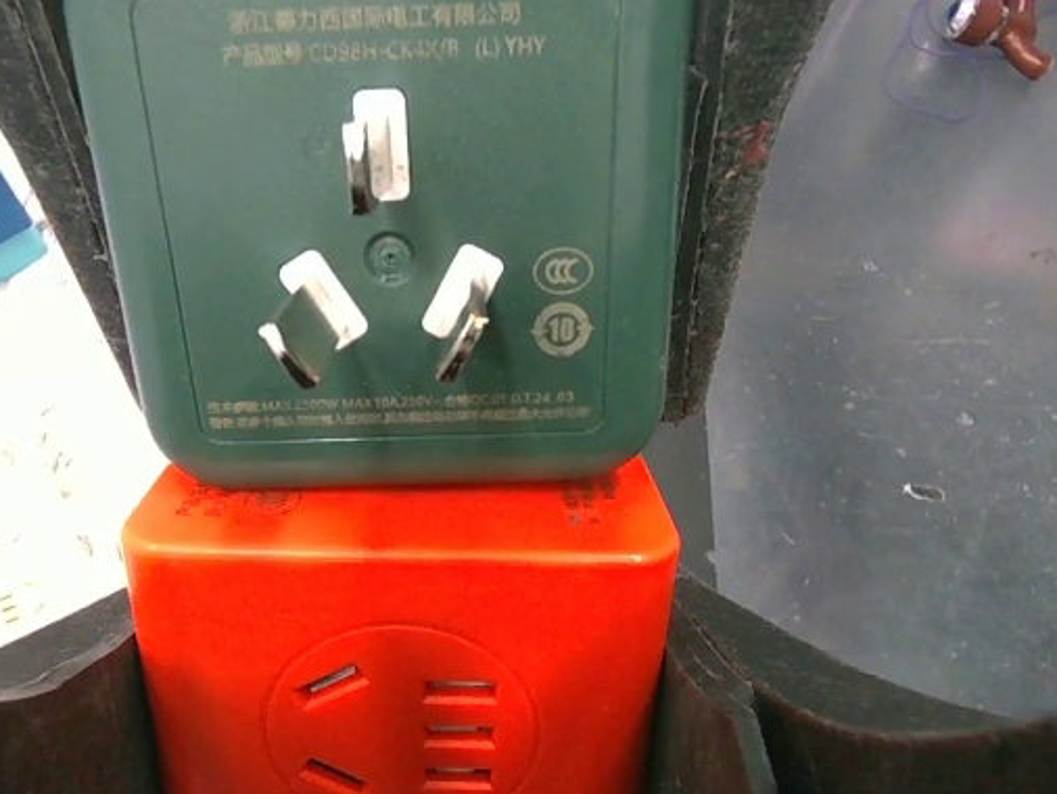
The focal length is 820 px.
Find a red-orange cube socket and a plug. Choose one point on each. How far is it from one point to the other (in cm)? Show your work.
Red-orange cube socket: at (404, 678), depth ≈ 9.0 cm
Plug: at (441, 113), depth ≈ 7.3 cm
Gap in the image plane ≈ 5.5 cm
Depth gap = 9.0 − 7.3 = 1.7 cm
Straight-line distance = √(gap in the image plane² + depth gap²) = √(5.5² + 1.7²) = 5.8 cm
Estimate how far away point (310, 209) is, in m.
0.076
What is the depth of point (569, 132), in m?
0.074
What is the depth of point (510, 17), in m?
0.070
